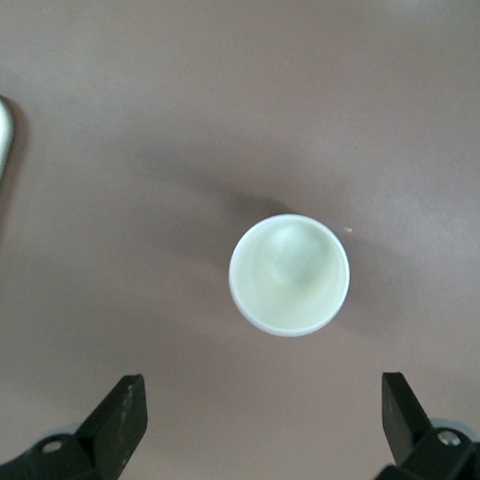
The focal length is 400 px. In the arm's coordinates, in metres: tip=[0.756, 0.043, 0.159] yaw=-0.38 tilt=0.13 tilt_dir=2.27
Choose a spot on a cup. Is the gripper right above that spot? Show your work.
Cup: pixel (289, 273)
Going straight down, the gripper lands at: (298, 295)
Offset right in the picture ≈ -0.008 m
Offset up in the picture ≈ 0.017 m
Picture right, in the arm's axes = (cos(yaw), sin(yaw)) = (cos(-0.38), sin(-0.38)) = (0.929, -0.371)
Picture up, in the arm's axes = (-sin(yaw), cos(yaw)) = (0.371, 0.929)
Move = offset right · picture right + offset up · picture up = -0.008 · (0.929, -0.371) + 0.017 · (0.371, 0.929) = (-0.001, 0.019) m
Goal = tip + move = (0.756, 0.043) + (-0.001, 0.019) = (0.755, 0.062) m
Length of the move = √((-0.001)² + 0.019²) = 0.019 m
Lined up (within 0.02 m)? 0.019 < 0.02, so yes
